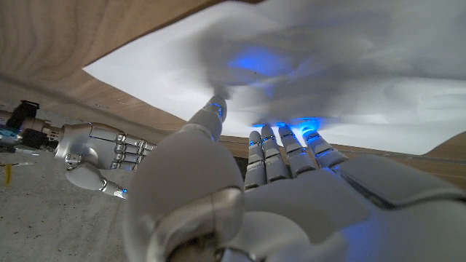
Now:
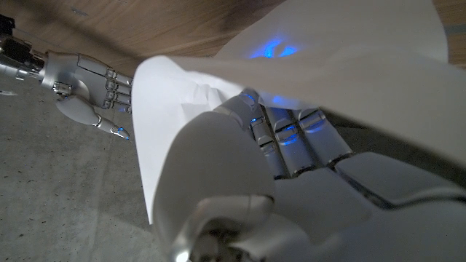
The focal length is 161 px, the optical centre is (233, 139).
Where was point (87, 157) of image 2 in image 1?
[97, 208]
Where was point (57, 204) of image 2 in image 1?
[58, 261]
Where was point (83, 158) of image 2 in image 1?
[92, 209]
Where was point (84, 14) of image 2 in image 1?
[106, 108]
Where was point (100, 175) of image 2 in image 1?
[106, 227]
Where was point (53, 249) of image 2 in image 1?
out of view
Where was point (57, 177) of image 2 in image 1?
[64, 230]
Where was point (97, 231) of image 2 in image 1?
out of view
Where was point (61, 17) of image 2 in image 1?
[88, 106]
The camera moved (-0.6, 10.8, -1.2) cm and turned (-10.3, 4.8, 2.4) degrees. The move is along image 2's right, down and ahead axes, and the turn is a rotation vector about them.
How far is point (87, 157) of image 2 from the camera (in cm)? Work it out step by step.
Same point in image 1: (97, 208)
Lens distortion: small, but non-square pixels can throw off triangulation
Depth by eye ≈ 72.0 cm
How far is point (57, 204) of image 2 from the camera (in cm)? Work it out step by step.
Same point in image 1: (58, 261)
Lens distortion: small, but non-square pixels can throw off triangulation
Depth by eye ≈ 65.4 cm
